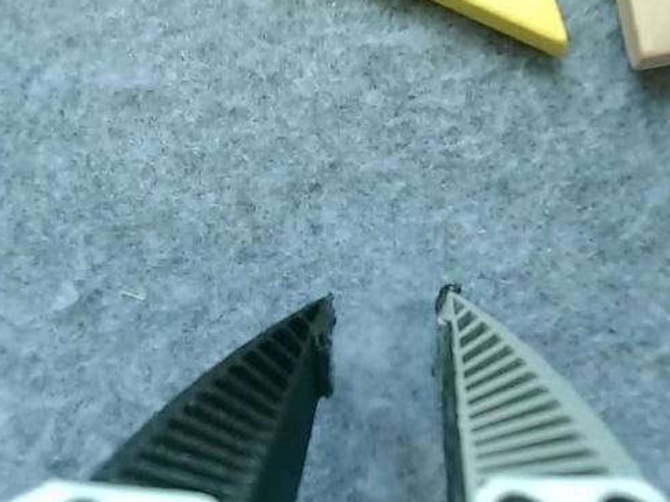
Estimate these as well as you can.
What's the distance to pixel (163, 467) from the camera position? The depth is 0.086 m.
Find which of pixel (483, 197) and pixel (59, 446) lies farther from the camera. Pixel (59, 446) is the farther one.
depth of pixel (186, 47) Estimated at 0.143 m.
